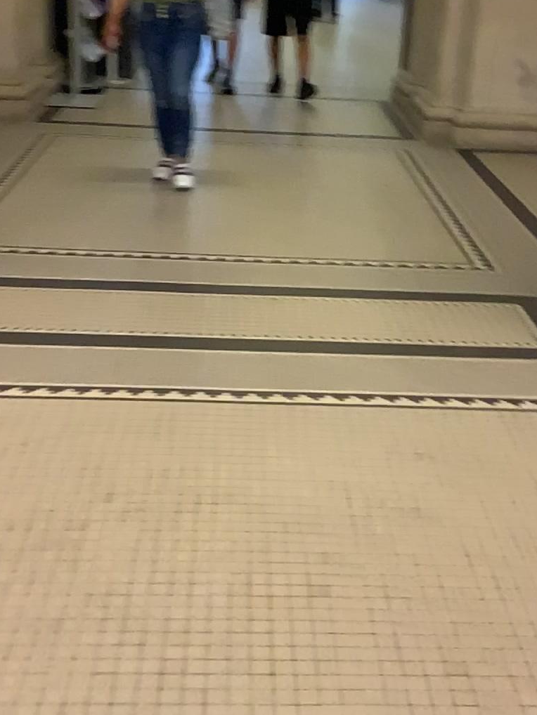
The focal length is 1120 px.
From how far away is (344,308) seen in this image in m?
4.25

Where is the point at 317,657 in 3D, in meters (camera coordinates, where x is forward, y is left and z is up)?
(2.33, -0.10, -0.60)

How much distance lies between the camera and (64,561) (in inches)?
103

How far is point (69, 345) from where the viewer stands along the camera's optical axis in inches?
150

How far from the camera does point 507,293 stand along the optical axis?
451cm

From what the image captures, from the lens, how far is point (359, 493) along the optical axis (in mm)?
2983

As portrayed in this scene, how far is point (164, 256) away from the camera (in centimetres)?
466

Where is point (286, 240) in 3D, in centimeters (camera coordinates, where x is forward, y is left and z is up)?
(487, -8, 51)

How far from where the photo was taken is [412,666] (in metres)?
2.31

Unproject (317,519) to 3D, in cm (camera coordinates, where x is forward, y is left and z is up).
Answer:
(285, -12, -40)

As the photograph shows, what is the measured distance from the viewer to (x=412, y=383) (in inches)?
145

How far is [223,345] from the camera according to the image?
3909mm
